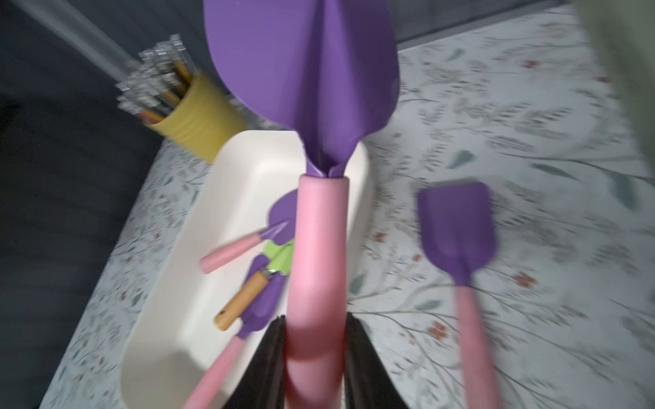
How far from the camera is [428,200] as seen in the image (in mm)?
260

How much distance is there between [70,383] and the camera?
16.95 inches

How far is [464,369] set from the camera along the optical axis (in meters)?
0.19

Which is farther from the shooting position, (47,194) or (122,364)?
(47,194)

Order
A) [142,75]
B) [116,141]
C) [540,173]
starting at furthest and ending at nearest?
[116,141]
[142,75]
[540,173]

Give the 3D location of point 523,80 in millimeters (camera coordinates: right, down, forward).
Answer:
(256, -139, 284)

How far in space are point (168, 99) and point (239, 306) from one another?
0.29 meters

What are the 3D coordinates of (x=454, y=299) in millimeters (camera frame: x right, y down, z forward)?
(139, 93, 232)

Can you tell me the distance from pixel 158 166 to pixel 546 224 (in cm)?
75.5

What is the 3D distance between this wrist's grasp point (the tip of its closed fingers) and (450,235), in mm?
211

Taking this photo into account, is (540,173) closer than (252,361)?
No

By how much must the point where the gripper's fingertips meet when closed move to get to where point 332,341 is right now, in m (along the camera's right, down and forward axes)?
(0.005, -0.003, -0.013)

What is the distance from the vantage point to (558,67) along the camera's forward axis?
27.1 centimetres

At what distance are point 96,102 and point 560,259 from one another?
34.35 inches

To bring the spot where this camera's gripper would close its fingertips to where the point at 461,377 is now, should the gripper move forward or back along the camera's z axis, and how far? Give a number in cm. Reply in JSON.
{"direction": "forward", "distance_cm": 11.2}

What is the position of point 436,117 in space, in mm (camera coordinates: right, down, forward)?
(164, -107, 315)

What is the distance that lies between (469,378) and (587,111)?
28.1 centimetres

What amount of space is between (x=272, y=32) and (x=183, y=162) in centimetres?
57.9

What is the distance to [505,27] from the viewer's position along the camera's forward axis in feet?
1.05

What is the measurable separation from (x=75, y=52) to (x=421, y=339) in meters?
0.84

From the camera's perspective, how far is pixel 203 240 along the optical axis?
36.4 centimetres

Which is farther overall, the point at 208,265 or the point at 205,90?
the point at 208,265

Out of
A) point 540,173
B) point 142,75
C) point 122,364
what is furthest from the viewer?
point 142,75

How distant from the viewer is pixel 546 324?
0.20m

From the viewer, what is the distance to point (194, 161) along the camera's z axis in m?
0.54

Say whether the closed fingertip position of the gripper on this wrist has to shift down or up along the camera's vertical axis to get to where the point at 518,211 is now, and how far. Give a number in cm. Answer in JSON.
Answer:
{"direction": "up", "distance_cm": 4.0}

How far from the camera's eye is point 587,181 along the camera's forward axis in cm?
22.1
